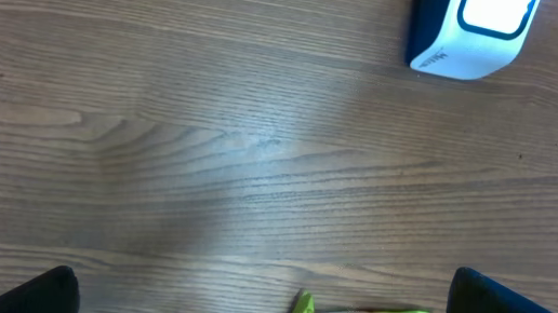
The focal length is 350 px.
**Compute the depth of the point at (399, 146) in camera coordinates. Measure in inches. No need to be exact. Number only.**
15

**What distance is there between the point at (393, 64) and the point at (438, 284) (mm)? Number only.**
247

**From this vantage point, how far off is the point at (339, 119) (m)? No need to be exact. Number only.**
0.37

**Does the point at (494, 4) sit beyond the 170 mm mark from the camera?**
yes

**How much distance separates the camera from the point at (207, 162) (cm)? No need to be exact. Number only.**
34

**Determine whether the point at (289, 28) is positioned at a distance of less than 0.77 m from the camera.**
yes

